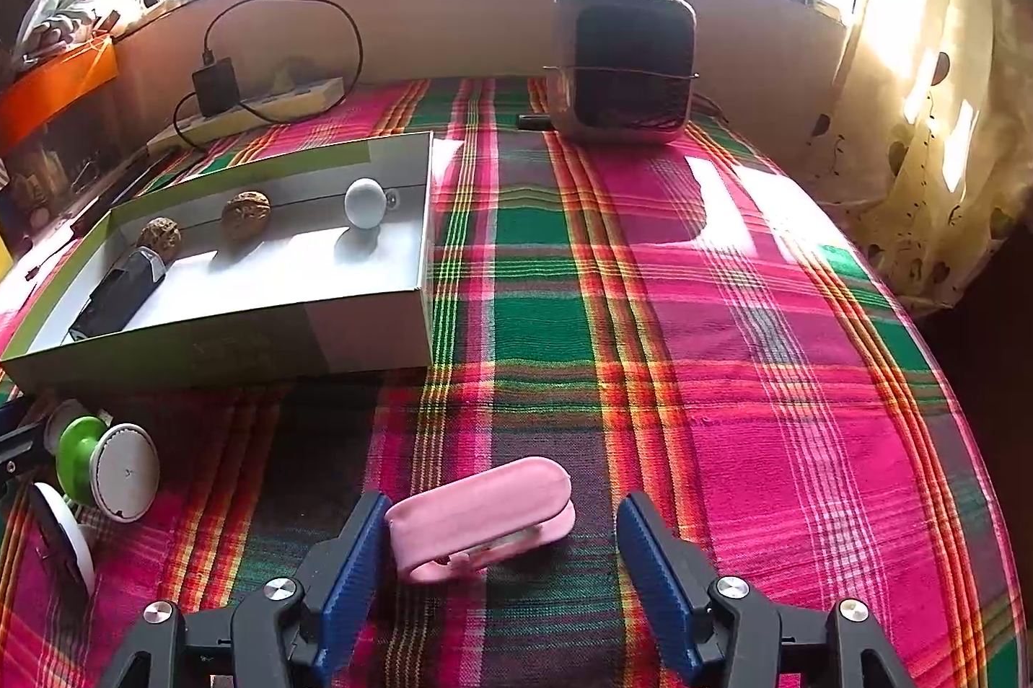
Operator: In camera depth, does carrying the pink case at <450, 531> to the white ball take it farther from the lens or closer to the lens?
Robot: farther
Operator: Considering only the image's vertical axis, to reach the pink case at <450, 531>, which way does the white ball need to move?
Robot: down
